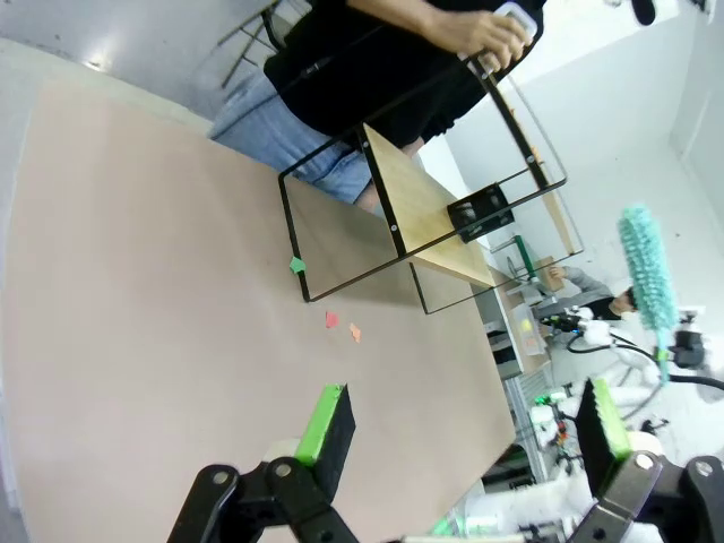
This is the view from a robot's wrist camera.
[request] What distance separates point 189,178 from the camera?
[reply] 45.3 cm.
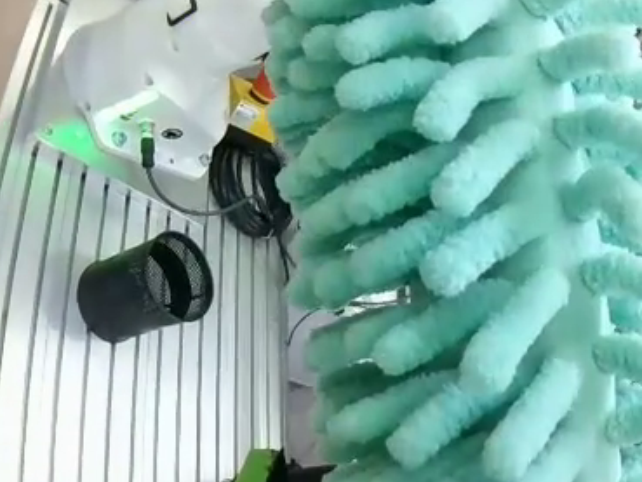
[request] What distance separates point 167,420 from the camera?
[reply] 62.2 cm.
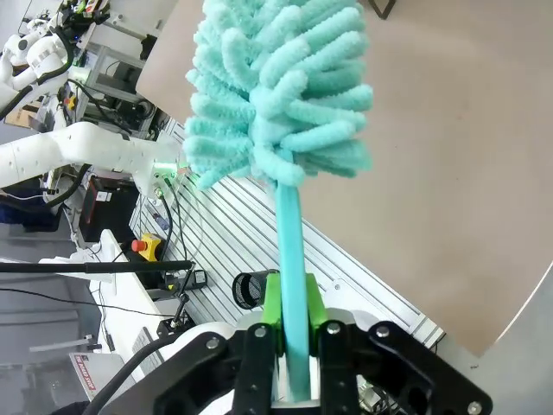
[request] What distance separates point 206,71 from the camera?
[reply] 11.7 cm.
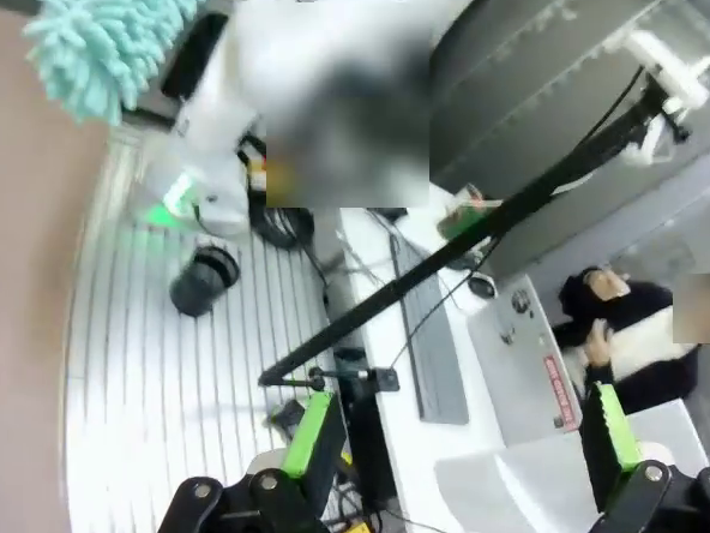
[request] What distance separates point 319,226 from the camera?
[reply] 93.3 cm.
